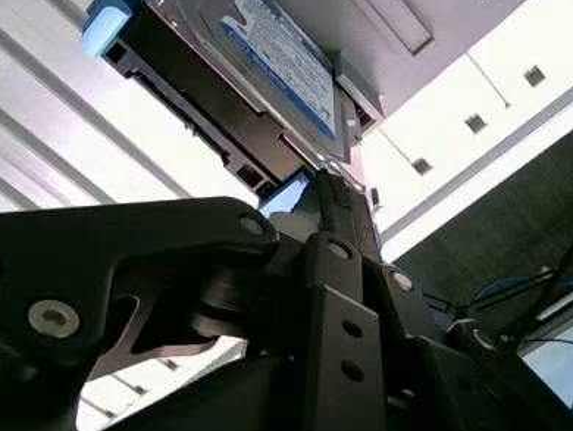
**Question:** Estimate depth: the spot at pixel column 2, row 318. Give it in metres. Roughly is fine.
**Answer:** approx. 0.07 m

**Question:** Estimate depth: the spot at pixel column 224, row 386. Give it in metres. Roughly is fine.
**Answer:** approx. 0.08 m

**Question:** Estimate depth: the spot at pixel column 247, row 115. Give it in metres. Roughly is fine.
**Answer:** approx. 0.18 m

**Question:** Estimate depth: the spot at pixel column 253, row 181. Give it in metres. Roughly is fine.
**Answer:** approx. 0.19 m

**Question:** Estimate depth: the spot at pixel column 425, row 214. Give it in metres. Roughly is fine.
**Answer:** approx. 0.37 m

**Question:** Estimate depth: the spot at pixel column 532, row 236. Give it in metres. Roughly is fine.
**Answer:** approx. 1.33 m

